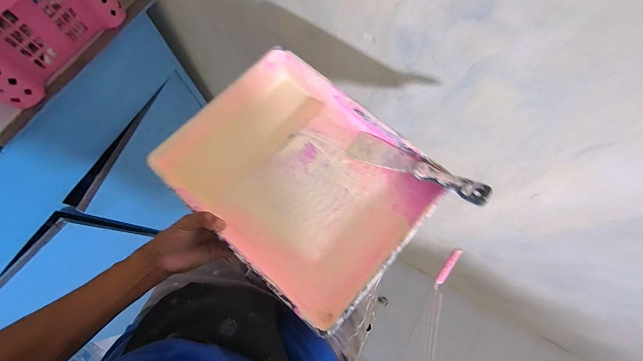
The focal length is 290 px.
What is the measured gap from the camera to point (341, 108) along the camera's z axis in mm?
481

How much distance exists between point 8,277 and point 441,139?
1123 mm

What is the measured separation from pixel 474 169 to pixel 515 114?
21.3 cm

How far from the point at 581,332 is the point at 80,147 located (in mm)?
2178

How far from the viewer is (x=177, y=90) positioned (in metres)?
0.98

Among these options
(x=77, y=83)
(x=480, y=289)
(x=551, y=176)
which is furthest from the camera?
(x=480, y=289)

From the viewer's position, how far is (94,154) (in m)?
0.81

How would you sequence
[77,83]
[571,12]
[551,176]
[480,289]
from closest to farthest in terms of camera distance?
[571,12] < [551,176] < [77,83] < [480,289]

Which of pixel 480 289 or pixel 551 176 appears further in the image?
pixel 480 289

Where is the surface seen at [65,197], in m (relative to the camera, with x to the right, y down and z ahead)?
(-0.699, 0.046, 0.790)

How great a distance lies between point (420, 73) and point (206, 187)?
0.43 meters

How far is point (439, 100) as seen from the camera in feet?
1.89

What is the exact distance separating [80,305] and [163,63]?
78.0 cm

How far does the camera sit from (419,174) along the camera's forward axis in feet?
1.34

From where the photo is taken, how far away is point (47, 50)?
0.60m

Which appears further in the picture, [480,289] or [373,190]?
[480,289]

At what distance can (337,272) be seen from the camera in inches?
15.47

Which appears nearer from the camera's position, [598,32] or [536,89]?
[598,32]

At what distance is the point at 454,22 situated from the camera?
16.65 inches

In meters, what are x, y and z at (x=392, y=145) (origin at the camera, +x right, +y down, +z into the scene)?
(0.110, -0.055, 0.446)

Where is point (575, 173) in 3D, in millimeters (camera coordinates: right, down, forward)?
(497, -13, 567)

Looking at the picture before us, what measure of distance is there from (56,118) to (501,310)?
228.6 cm

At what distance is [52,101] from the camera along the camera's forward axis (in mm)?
637
